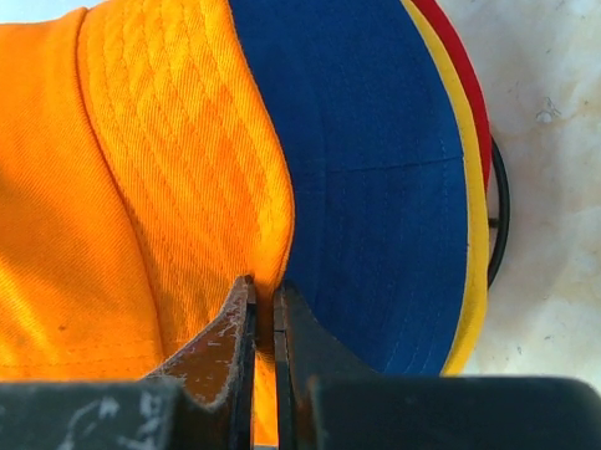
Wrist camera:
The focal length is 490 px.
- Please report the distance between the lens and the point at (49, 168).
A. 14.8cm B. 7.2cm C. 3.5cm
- A.
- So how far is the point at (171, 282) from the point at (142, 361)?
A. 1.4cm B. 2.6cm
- B.
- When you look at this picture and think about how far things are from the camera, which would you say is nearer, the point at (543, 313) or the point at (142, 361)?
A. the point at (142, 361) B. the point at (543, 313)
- A.
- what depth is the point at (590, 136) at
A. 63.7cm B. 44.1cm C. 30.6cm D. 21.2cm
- D.
